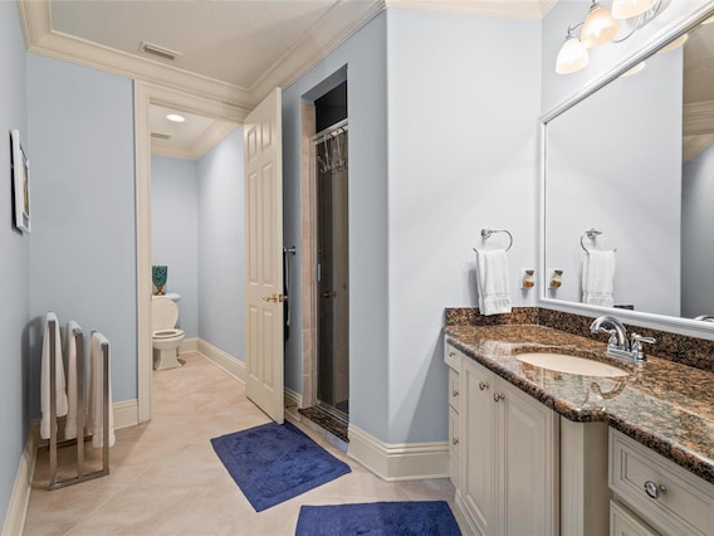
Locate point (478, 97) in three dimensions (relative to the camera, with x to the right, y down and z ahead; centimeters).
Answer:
(65, -91, 206)

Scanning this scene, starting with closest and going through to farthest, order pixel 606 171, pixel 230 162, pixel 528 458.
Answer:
1. pixel 528 458
2. pixel 606 171
3. pixel 230 162

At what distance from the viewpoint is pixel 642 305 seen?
58.7 inches

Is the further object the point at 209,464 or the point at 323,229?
the point at 323,229

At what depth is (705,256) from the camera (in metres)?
1.27

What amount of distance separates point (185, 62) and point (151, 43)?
268 mm

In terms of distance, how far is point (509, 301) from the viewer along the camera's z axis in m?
2.04

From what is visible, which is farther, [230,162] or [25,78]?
[230,162]

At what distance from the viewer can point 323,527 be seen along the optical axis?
5.54 ft

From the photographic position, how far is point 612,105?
165cm

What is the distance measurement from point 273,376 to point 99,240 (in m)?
1.52

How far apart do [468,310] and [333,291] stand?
3.88 ft

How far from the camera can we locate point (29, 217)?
2374 millimetres

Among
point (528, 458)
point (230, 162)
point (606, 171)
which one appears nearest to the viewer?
point (528, 458)

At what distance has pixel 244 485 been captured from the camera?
6.66 feet

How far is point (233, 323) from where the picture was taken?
400 cm

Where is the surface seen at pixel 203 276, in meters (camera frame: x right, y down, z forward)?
(-1.88, 0.10, 4.78)

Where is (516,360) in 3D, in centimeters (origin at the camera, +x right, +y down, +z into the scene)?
(57, 33, 136)

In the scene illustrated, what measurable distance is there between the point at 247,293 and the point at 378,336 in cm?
159

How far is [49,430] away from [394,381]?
1789mm

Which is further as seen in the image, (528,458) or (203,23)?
(203,23)

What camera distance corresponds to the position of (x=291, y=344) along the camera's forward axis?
9.99 feet

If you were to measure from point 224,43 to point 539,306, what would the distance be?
258 centimetres
